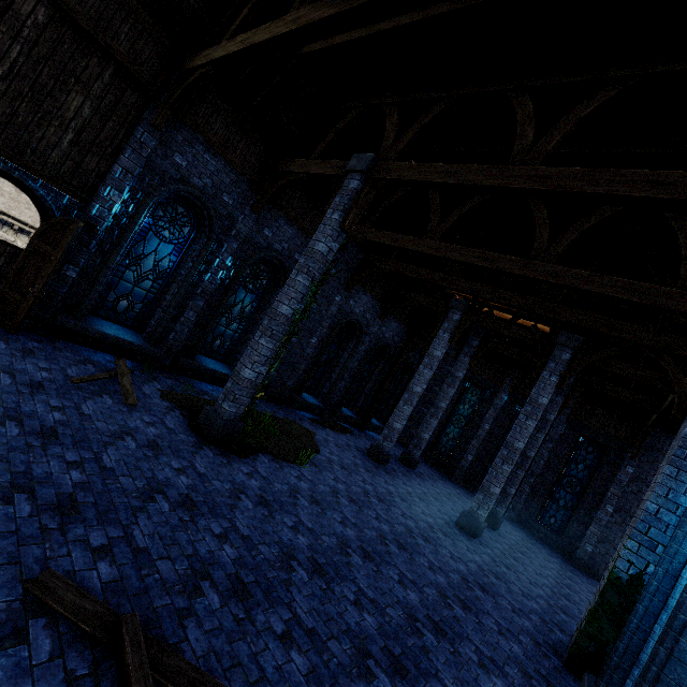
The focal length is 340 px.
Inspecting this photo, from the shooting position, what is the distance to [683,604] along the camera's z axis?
11.7ft

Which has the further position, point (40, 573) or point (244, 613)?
point (244, 613)

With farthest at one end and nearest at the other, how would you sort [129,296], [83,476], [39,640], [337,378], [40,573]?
[337,378] > [129,296] > [83,476] > [40,573] > [39,640]

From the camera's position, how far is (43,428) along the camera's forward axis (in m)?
4.75

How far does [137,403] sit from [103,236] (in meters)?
3.97

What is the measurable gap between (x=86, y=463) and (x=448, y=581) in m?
6.89

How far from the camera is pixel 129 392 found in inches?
282

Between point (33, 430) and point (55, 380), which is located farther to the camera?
point (55, 380)

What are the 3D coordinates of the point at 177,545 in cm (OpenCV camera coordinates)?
(-197, 240, 407)

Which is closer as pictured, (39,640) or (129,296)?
(39,640)

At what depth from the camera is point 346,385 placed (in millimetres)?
16422

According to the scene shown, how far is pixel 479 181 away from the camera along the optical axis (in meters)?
5.88

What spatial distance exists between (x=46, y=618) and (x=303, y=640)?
7.97ft

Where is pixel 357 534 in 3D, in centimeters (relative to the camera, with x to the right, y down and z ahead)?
(29, 380, 684)

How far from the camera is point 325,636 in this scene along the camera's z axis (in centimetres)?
398

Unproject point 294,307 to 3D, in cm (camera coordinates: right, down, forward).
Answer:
(-107, -79, 755)

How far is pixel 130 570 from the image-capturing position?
11.3ft

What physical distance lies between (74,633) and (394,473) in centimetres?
1161

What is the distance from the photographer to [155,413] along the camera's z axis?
7047mm

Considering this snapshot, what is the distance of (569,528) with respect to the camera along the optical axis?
15.7 metres

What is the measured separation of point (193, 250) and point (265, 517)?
23.6 feet

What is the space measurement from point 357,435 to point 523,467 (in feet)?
23.3

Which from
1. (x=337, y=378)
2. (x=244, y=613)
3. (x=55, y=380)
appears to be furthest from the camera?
(x=337, y=378)
